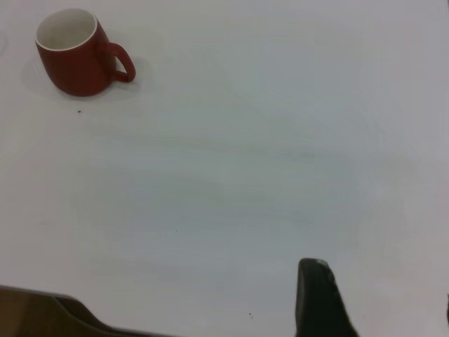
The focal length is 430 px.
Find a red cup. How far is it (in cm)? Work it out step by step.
Location: (77, 53)
Opposite edges: (43, 64), (109, 41)
Span in the image = √((109 - 43)² + (64 - 41)²) = 70 px
Real span ≈ 9.1 cm
Distance from the camera = focal length × real span / span in the image = 430 × 9.1 / 70 = 55.9 cm
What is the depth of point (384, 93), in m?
0.590
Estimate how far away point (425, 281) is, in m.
0.463
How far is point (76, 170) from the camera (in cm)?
54.8
